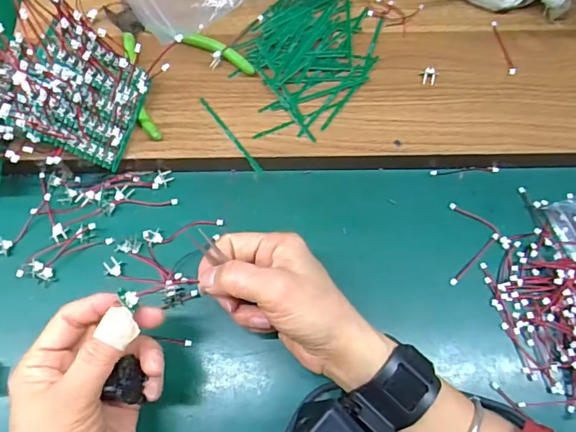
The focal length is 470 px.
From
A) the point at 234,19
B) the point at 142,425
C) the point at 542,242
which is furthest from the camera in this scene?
the point at 234,19

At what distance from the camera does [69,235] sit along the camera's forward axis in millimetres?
385

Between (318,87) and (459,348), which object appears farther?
(318,87)

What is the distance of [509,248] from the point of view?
1.260 feet

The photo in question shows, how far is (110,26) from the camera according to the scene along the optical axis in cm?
42.7

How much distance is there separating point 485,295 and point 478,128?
137 mm

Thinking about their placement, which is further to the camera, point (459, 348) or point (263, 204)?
point (263, 204)

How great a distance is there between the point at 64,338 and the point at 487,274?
0.308 meters

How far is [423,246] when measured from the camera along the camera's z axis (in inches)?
15.21

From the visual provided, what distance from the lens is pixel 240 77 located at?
40.9 centimetres

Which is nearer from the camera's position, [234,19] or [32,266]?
[32,266]

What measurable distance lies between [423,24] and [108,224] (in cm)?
32.6

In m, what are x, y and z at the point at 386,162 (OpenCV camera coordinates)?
(0.084, -0.046, 0.406)

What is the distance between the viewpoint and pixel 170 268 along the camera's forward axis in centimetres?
37.5

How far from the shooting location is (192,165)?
0.408 metres

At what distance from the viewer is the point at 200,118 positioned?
1.299 ft

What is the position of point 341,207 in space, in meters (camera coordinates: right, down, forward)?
(0.045, -0.007, 0.396)

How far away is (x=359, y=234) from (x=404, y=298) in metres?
0.061

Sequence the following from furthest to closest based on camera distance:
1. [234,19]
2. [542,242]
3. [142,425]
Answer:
1. [234,19]
2. [542,242]
3. [142,425]

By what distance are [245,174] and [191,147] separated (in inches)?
2.01

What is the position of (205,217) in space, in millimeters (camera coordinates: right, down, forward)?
(-67, 1, 389)

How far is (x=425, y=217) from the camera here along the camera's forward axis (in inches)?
15.52

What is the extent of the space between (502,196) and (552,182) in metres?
0.043
